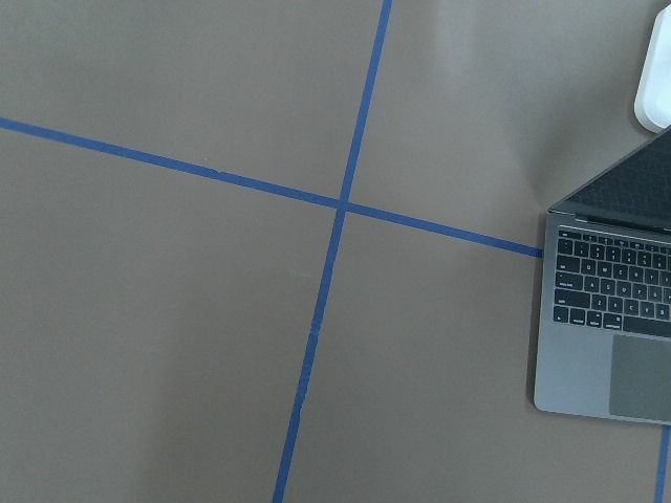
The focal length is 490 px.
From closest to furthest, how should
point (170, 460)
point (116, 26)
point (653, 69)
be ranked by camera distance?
1. point (170, 460)
2. point (116, 26)
3. point (653, 69)

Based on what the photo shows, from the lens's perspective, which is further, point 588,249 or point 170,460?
point 588,249

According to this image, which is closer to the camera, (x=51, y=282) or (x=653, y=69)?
(x=51, y=282)

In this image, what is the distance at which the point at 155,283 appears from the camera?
483 millimetres

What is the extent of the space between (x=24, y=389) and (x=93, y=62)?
0.333 meters

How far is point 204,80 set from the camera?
0.516 meters

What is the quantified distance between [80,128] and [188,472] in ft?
1.174

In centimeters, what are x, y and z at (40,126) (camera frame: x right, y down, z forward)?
(-29.8, -12.8, 48.9)

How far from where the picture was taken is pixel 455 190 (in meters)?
0.533

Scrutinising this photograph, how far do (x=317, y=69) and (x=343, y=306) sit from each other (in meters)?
0.260

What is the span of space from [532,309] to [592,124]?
0.760ft

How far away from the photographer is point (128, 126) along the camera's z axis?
0.500 meters

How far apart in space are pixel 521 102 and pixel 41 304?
551 mm

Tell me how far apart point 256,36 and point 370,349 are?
358mm

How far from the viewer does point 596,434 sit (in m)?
0.517

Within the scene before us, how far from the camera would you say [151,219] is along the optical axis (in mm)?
490

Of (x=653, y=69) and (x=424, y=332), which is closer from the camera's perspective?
(x=424, y=332)

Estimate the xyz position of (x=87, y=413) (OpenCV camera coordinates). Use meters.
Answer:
(-0.235, 0.152, 0.460)

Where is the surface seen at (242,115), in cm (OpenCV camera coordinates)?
(-9.8, -14.6, 51.6)

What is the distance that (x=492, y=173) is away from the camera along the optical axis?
0.541 m

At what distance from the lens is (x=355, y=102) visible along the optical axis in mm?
533

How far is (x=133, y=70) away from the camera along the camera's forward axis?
50.8 cm

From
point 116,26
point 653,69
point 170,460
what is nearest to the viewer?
point 170,460
